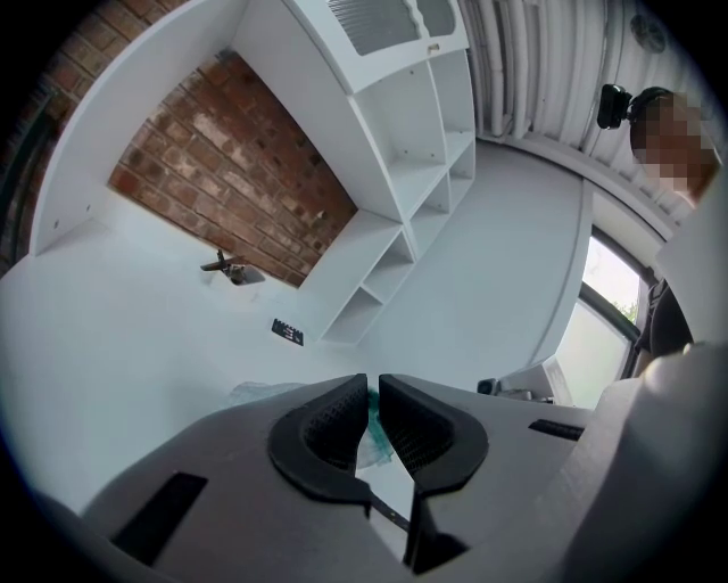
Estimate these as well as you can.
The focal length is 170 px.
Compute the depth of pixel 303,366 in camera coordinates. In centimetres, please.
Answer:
38.6
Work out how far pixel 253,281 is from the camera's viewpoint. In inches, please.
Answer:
16.7
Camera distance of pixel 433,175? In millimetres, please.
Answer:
563
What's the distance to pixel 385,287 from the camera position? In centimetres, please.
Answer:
82.2
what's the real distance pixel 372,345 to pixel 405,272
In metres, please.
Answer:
0.423
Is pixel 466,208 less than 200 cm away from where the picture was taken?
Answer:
yes
